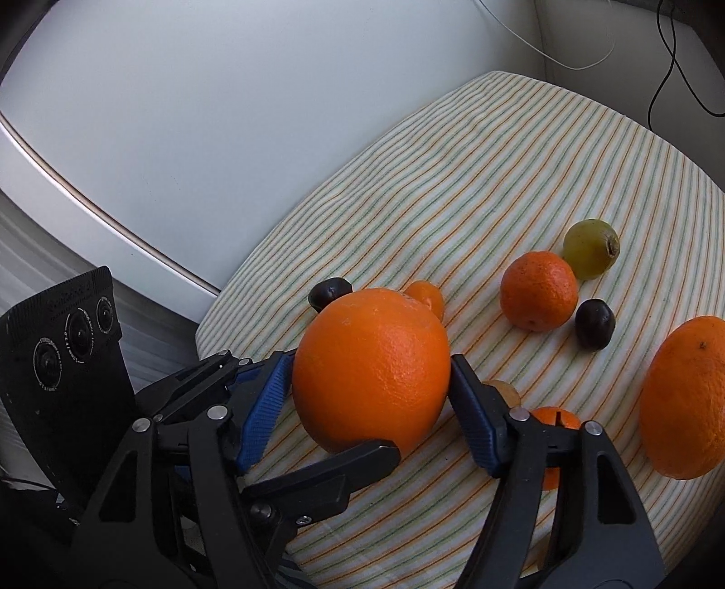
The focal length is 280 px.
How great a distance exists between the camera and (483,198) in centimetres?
15.8

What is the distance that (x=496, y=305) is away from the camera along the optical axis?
0.418 feet

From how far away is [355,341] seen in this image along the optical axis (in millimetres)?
92

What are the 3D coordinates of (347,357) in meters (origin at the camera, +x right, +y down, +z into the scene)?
(-0.006, 0.024, 0.090)

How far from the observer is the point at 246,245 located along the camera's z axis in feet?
0.77

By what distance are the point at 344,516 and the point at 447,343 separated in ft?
0.34

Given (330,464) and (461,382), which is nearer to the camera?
(330,464)

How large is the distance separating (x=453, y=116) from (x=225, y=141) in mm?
192

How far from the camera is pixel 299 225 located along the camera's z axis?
214mm

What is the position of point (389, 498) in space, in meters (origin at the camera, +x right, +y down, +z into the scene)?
(0.012, 0.100, 0.103)

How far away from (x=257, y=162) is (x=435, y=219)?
146 millimetres

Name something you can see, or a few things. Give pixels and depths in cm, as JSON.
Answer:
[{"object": "large orange", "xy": [372, 367], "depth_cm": 8.8}, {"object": "green fruit", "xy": [589, 247], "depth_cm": 10.1}, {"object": "mandarin", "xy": [538, 290], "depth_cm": 9.5}, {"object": "striped cloth", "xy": [476, 181], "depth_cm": 16.6}]

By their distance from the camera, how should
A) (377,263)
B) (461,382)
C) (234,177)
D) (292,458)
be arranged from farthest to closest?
(234,177), (377,263), (292,458), (461,382)

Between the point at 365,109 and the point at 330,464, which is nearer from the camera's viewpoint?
the point at 330,464

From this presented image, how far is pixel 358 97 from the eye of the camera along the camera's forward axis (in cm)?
20.6

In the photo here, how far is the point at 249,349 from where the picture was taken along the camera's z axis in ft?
0.58

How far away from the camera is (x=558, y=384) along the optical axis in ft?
0.32

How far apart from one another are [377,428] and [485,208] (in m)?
0.14
